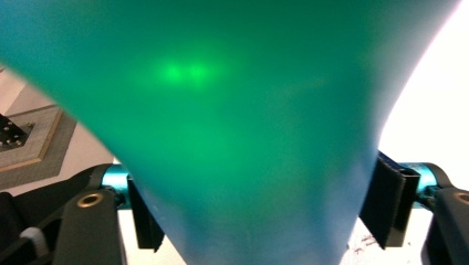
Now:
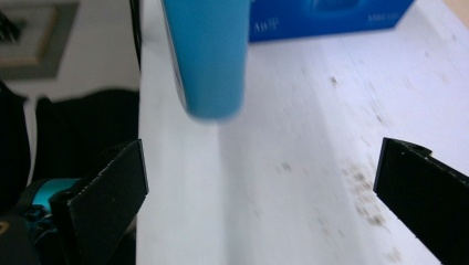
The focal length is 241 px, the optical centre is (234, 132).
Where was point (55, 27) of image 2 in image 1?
[60, 122]
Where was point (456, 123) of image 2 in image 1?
out of view
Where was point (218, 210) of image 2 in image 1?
out of view
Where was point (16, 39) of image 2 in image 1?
[21, 142]
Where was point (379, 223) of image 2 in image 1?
out of view
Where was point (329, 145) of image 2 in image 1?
hidden
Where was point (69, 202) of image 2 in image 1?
on the gripper
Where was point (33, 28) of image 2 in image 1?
[39, 127]
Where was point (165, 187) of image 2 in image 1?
out of view
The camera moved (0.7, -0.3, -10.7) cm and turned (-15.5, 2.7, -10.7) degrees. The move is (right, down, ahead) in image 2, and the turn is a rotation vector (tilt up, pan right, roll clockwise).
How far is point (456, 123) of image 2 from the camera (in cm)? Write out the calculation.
In image 1: out of view, so can't triangulate
Depth ~ 29.4 cm
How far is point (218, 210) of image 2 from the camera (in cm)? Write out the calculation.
In image 1: out of view, so can't triangulate
Depth ~ 24.5 cm
